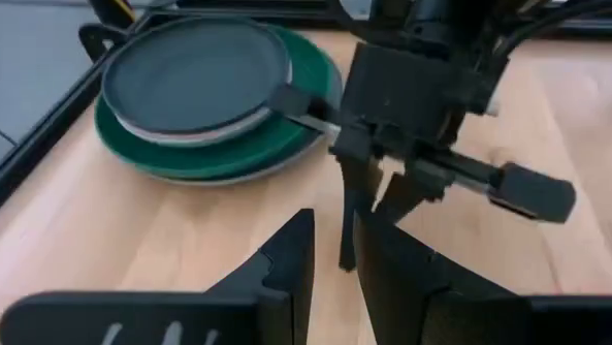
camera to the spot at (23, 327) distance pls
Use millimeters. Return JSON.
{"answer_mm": 35}
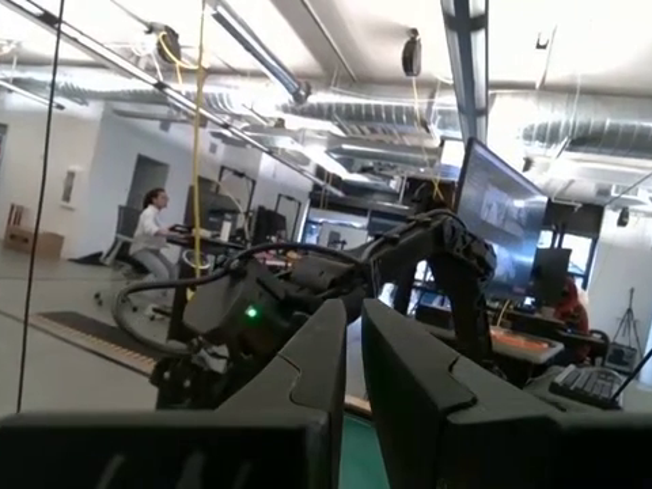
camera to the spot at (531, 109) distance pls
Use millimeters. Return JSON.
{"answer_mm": 3920}
